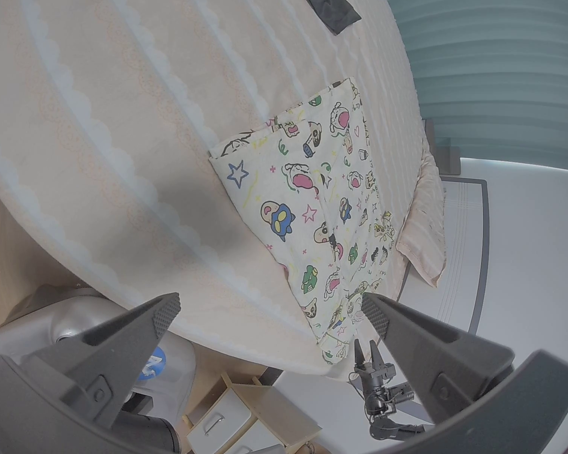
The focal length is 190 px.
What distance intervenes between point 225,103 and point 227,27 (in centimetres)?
9.4

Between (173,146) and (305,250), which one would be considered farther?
(305,250)

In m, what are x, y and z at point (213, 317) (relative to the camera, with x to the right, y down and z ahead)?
(-0.079, 0.105, 0.206)

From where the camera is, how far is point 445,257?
89.7cm

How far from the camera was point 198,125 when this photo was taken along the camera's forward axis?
0.152 metres

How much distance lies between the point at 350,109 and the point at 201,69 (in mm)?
270

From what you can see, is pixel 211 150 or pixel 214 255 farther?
pixel 214 255

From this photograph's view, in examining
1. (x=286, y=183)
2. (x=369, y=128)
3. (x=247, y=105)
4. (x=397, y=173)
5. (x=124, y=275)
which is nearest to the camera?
(x=124, y=275)

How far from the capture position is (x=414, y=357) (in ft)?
0.188

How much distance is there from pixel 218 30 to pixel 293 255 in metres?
0.290

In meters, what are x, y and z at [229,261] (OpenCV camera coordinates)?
(-0.059, 0.038, 0.205)

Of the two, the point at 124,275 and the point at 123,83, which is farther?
the point at 124,275

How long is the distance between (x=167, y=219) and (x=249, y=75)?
0.175 metres

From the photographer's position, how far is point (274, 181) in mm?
217

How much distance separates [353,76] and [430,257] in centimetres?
86.6

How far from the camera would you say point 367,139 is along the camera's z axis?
0.373m

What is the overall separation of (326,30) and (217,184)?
0.352 m

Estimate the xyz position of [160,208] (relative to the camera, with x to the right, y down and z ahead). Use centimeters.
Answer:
(-10.4, -1.4, 14.5)

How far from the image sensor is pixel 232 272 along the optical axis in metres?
0.211

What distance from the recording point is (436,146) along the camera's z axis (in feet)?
4.400

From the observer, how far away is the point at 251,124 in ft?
0.625

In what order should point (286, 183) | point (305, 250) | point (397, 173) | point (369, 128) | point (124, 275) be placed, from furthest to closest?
point (397, 173)
point (369, 128)
point (305, 250)
point (286, 183)
point (124, 275)

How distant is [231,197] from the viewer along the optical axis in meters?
0.187
